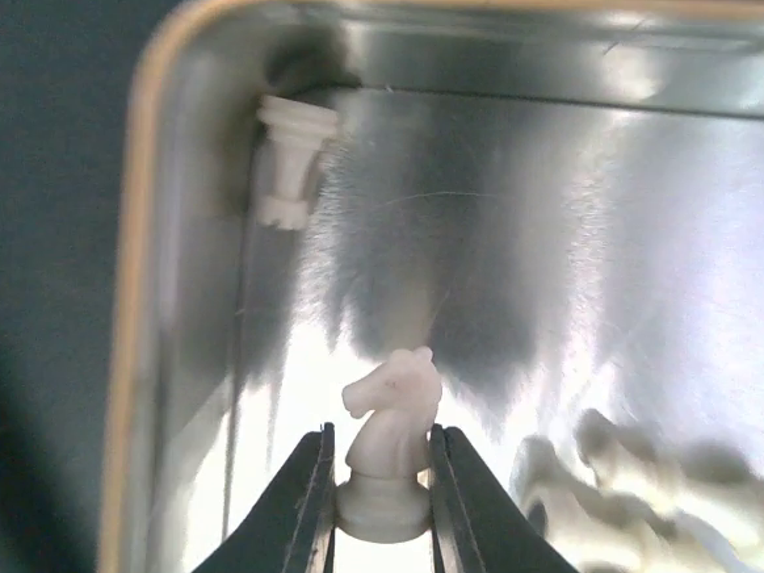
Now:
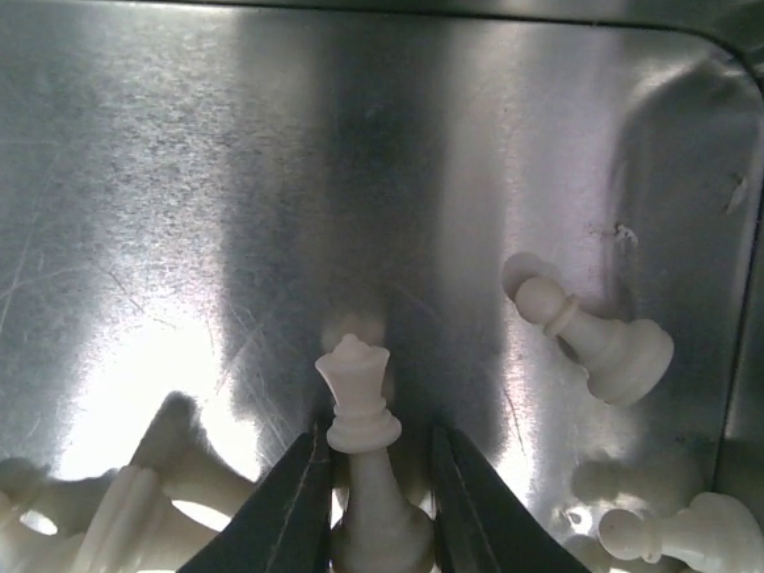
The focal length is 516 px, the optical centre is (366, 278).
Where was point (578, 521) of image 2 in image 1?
out of view
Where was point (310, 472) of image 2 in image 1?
on the gripper
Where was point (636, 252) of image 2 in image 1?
out of view
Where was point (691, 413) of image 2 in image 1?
out of view
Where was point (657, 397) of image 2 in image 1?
out of view
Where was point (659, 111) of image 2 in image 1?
out of view
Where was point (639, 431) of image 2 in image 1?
out of view
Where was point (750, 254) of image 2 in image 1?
out of view
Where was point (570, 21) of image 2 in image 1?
out of view
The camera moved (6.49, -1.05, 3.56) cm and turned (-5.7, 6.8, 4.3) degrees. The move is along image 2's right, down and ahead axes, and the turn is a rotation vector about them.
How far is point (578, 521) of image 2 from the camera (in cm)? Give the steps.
Same point in image 1: out of view, so can't triangulate
Depth by eye ≈ 9.8 cm
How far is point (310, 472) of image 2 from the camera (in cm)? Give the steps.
Same point in image 1: it moves with the camera, so can't triangulate
Depth by eye ≈ 7.4 cm
